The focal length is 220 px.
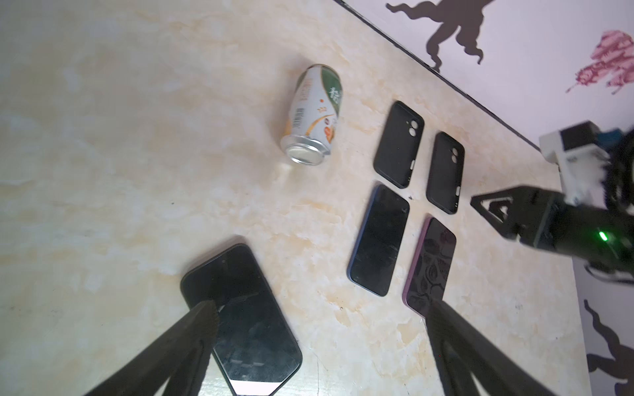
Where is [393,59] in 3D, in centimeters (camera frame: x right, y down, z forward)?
(14.8, -24.4, 44.7)

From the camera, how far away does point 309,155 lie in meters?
0.272

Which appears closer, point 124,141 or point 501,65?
point 124,141

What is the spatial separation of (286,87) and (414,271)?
32.8 cm

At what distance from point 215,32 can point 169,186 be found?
0.206 meters

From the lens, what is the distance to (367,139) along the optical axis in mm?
372

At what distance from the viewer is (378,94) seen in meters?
0.406

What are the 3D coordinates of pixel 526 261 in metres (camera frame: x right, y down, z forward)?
(0.460, 0.153, 0.493)

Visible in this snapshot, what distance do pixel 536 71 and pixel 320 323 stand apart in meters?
0.676

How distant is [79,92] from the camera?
0.736 feet

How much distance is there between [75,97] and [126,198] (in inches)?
4.26

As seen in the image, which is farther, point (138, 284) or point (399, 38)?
point (399, 38)

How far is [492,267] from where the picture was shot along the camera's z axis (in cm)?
43.9

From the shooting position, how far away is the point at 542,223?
0.823 ft

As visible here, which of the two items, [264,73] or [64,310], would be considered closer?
[64,310]

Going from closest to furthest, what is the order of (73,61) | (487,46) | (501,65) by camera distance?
(73,61) → (487,46) → (501,65)

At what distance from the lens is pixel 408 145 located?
40.6 cm

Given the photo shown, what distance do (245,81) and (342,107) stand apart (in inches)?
6.00

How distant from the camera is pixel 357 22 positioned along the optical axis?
425mm

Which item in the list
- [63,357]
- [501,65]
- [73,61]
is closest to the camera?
[63,357]

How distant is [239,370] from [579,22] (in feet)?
2.463

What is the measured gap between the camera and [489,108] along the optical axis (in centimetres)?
59.5

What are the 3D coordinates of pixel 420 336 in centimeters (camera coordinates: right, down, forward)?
(15.2, 20.9, 33.4)
